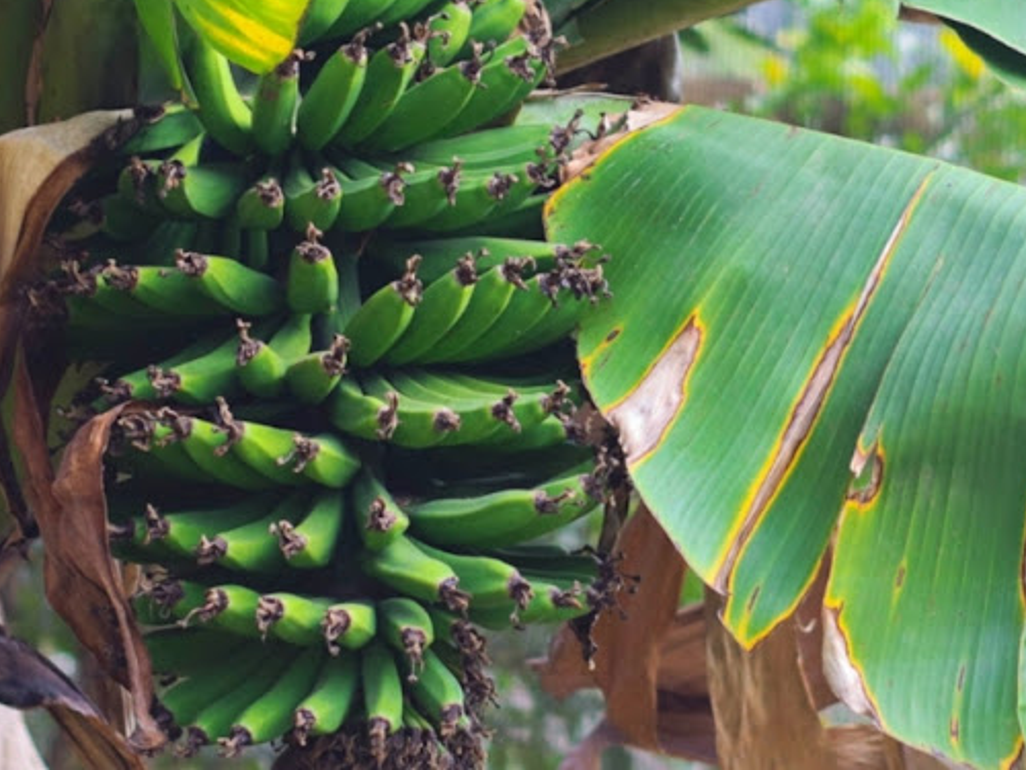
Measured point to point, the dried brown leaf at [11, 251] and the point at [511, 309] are 0.33 meters apart.
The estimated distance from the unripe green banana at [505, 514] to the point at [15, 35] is 0.56 meters.
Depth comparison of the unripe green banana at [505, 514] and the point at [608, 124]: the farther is the point at [608, 124].
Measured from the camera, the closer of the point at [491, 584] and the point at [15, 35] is the point at [491, 584].
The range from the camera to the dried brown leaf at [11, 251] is 1.49 meters.
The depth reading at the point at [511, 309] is 1.54 meters.
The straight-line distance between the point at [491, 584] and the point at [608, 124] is 0.40 meters.
